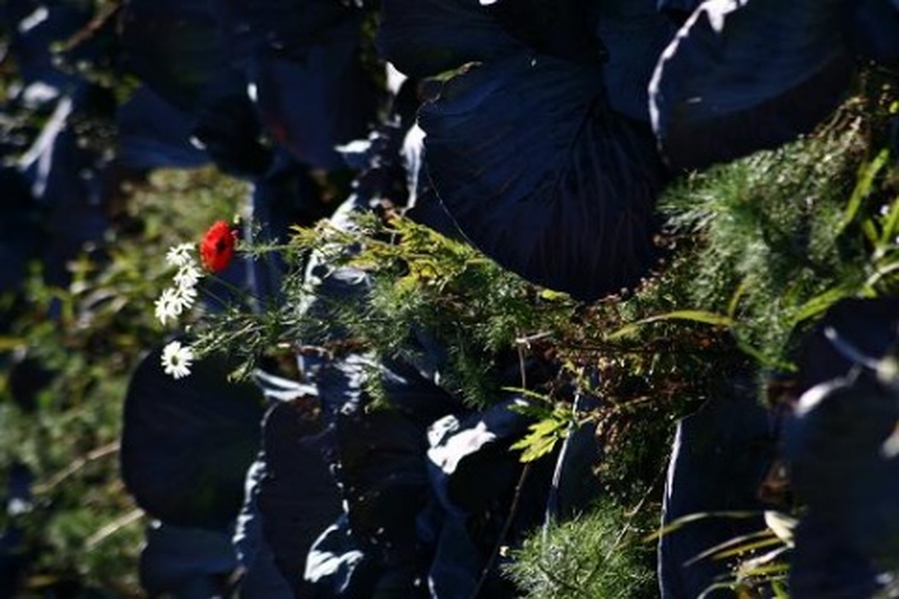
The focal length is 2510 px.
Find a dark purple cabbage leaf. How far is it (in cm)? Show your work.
Location: (545, 173)
Edges: (452, 79), (645, 274)
Apparent span = √((645 − 452)² + (274 − 79)²) = 274 px
True span ≈ 25.2 cm
Depth = focal length × true span ÷ apparent span = 2510 × 25.2 ÷ 274 = 230.8 cm
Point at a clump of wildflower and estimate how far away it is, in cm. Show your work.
Location: (180, 285)
Edges: (165, 322), (190, 244)
Apparent span = √((190 − 165)² + (322 − 244)²) = 82 px
True span ≈ 7.7 cm
Depth = focal length × true span ÷ apparent span = 2510 × 7.7 ÷ 82 = 235.7 cm
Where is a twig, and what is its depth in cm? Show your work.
Location: (113, 528)
Edges: (85, 545), (141, 510)
Apparent span = √((141 − 85)² + (545 − 510)²) = 66 px
True span ≈ 9.5 cm
Depth = focal length × true span ÷ apparent span = 2510 × 9.5 ÷ 66 = 361.3 cm
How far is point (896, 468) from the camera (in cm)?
182.2
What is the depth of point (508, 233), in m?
2.286
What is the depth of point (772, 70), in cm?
208.4
